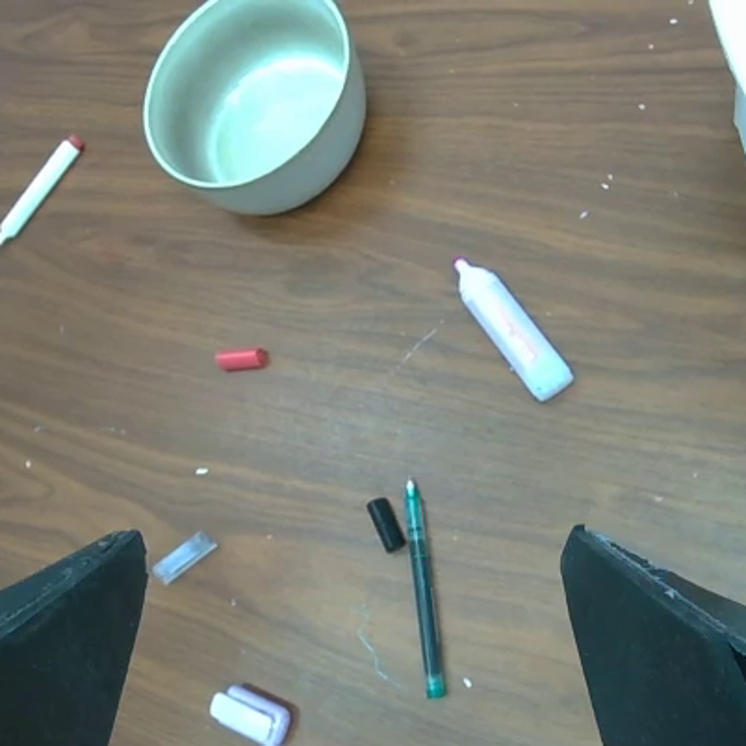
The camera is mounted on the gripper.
I need to center on the green-tipped pen @ (414, 514). Shift left or right?
=> right
Let me know the depth of the green-tipped pen @ (414, 514). Measure in mm. A rough figure will do. Say it as you would aloud.
=> four hundred thirteen millimetres
